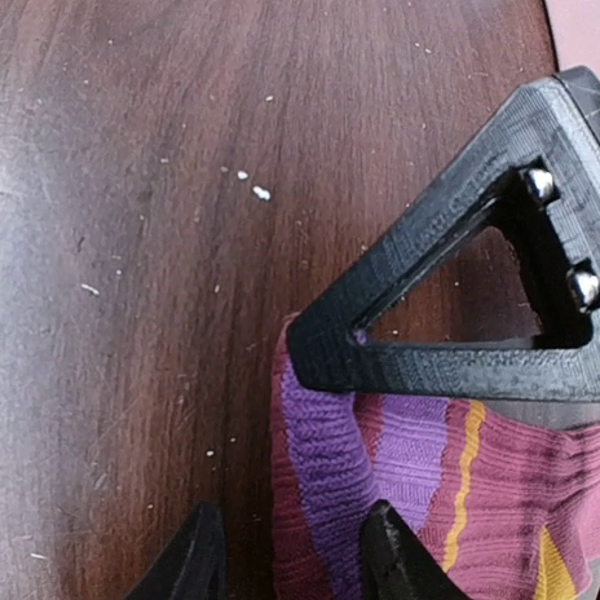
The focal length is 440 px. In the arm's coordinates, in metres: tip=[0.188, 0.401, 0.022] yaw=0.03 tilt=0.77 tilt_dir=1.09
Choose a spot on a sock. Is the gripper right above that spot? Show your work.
Sock: at (507, 499)
Spot straight below the gripper: (293, 521)
Offset right in the image ≈ 0.085 m
Offset up in the image ≈ -0.012 m (measured parallel to the ground, though from here the point appears above the landing spot)
Image right, in the arm's axes = (cos(yaw), sin(yaw)) = (cos(0.03), sin(0.03)) = (1.000, 0.030)
Image up, in the arm's axes = (-sin(yaw), cos(yaw)) = (-0.030, 1.000)
Move = offset right · image right + offset up · image up = 0.085 · (1.000, 0.030) + (-0.012) · (-0.030, 1.000) = (0.085, -0.009) m
New position = tip + move = (0.188, 0.401) + (0.085, -0.009) = (0.273, 0.392) m
Length of the move = √(0.085² + (-0.009)²) = 0.085 m
Lined up (within 0.02 m)? 0.085 ≥ 0.02, so no
